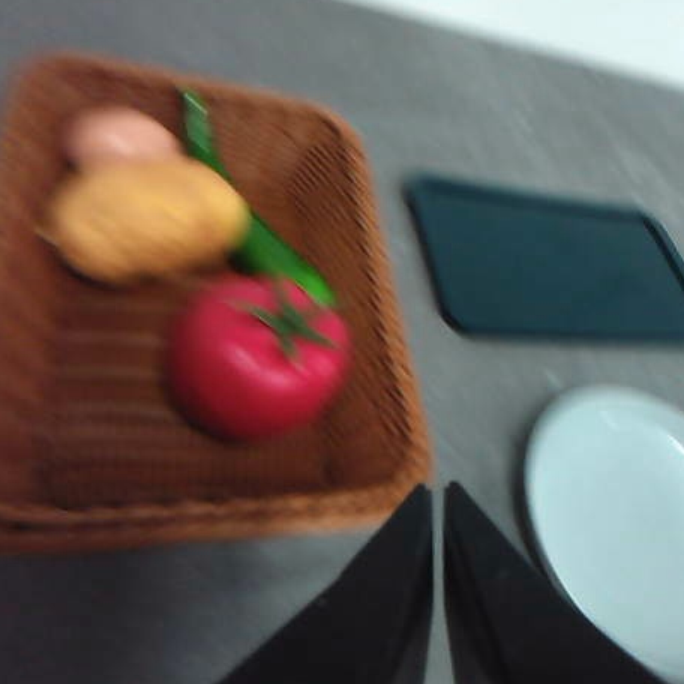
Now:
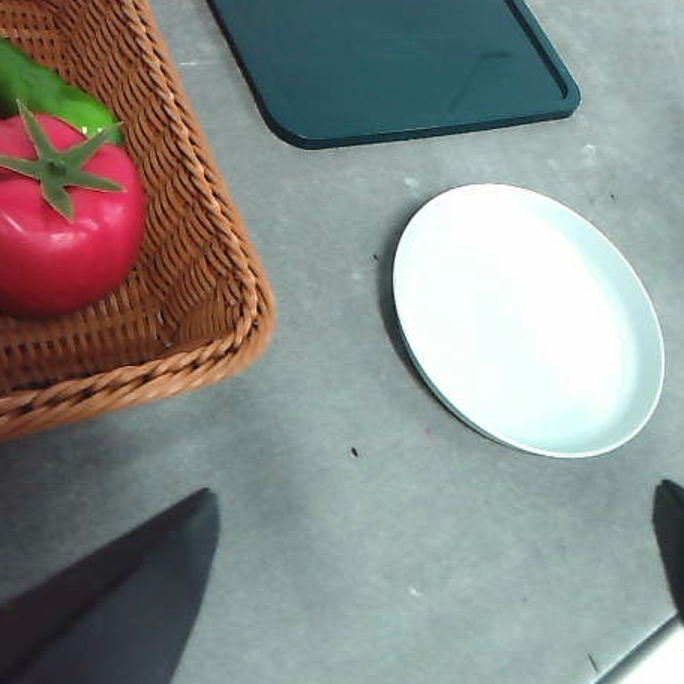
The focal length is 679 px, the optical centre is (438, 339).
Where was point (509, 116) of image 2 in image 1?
[651, 338]
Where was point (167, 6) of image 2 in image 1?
[378, 209]
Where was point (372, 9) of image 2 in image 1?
[540, 233]
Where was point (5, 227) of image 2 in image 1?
[240, 361]
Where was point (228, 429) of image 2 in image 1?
hidden
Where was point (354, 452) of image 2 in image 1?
hidden
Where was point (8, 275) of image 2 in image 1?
[230, 400]
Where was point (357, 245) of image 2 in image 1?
[500, 429]
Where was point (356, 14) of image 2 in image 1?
[526, 235]
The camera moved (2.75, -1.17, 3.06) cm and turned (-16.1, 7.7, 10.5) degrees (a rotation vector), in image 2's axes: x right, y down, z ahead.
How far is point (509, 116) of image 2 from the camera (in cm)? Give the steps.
Match in image 1: (651, 338)
Lens distortion: small
Without the rotation = (651, 338) rotated by (16.1, -7.7, -10.5) degrees = (540, 114)
Disparity in x = 540 - 509 = 31 px
Pixels from centre = 540 - 438 = 102 px
Depth = (focal length * move right - pixels from centre * move ahead) / disparity = (679 * 2.75 - 102 * 3.06) / 31 = (1867.25 - 312.12) / 31 = 1555.13 / 31 = 50.2 cm
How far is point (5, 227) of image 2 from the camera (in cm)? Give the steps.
Match in image 1: (240, 361)
Lens distortion: small
Without the rotation = (240, 361) rotated by (16.1, -7.7, -10.5) degrees = (120, 212)
Disparity in x = 120 - 5 = 115 px
Pixels from centre = 120 - 438 = -318 px
Depth = (focal length * move right - pixels from centre * move ahead) / disparity = (679 * 2.75 - (-318) * 3.06) / 115 = (1867.25 - (-973.08)) / 115 = 2840.33 / 115 = 24.7 cm
